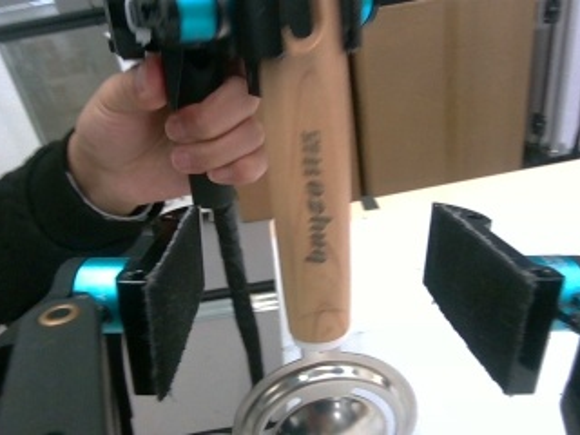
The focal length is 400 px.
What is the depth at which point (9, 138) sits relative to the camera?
1.89m

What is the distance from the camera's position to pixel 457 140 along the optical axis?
1942 millimetres

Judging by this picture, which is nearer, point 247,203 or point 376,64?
point 376,64

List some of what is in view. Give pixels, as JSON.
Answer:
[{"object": "handle", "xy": [312, 182]}]

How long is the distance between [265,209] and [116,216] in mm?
1792

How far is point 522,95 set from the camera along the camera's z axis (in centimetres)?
189.8

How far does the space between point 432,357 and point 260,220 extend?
5.910 ft

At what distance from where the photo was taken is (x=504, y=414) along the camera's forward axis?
0.816 feet

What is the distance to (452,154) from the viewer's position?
1.97 metres

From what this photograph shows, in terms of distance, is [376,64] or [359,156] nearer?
[376,64]

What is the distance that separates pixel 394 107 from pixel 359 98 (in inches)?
6.43

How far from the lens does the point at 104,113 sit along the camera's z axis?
0.633 feet

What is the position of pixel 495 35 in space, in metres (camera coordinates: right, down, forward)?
(0.906, -0.804, 1.759)

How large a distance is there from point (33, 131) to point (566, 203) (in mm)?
2254

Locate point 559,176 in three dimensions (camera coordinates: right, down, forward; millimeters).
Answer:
(362, -55, 541)

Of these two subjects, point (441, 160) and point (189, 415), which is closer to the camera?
point (189, 415)

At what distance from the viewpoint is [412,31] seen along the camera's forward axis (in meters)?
1.70

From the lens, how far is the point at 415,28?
1701mm
